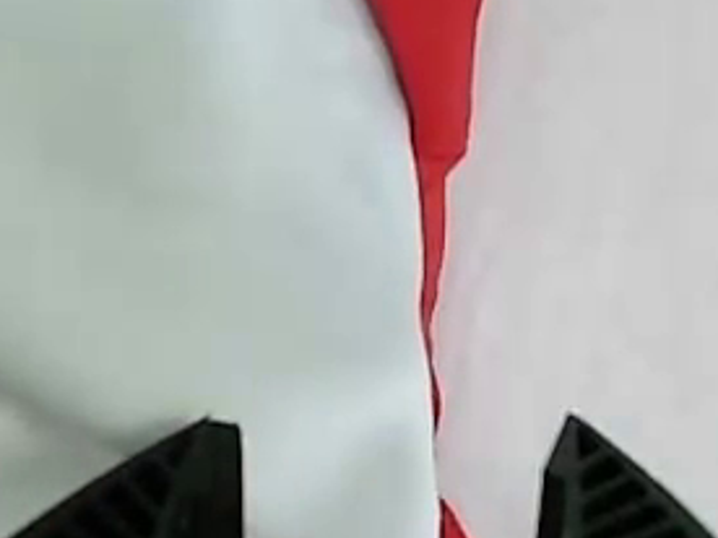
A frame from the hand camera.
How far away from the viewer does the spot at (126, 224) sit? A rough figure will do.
Depth: 5 inches.
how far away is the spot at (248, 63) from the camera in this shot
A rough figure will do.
It's roughly 5 inches from the lens.
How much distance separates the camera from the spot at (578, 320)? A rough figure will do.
Roughly 7 inches.
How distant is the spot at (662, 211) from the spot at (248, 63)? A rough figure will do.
It comes to 3 inches.
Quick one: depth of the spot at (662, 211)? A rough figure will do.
Depth: 7 inches.
